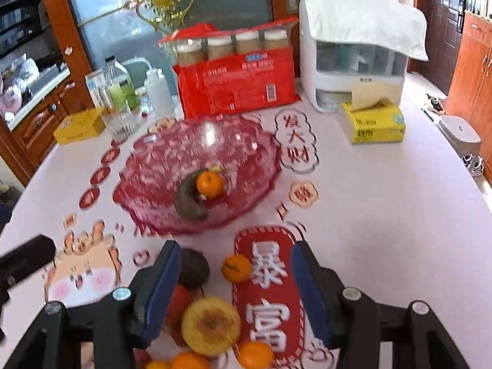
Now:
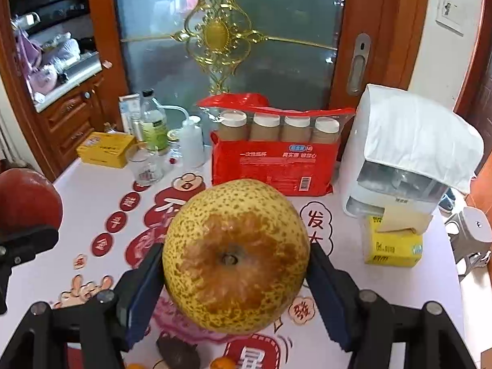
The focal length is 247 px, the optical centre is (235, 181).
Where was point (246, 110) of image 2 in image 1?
[199, 38]
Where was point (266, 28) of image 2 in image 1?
out of view
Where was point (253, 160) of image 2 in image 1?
[216, 78]
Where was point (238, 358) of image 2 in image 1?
[251, 256]
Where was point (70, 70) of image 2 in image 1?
[33, 87]
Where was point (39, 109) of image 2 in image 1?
[11, 128]
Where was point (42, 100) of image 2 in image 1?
[12, 118]
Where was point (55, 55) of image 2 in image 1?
[17, 76]
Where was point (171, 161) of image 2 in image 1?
[143, 115]
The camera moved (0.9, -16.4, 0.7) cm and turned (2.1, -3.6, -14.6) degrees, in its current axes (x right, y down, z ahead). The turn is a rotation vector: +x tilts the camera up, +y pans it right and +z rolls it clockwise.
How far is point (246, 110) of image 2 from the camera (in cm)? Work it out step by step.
Match in image 1: (199, 38)
Lens distortion: too large to triangulate
Depth by eye: about 48.0 cm
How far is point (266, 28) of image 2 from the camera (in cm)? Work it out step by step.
Match in image 1: out of view, so can't triangulate
Depth by eye: about 49.5 cm
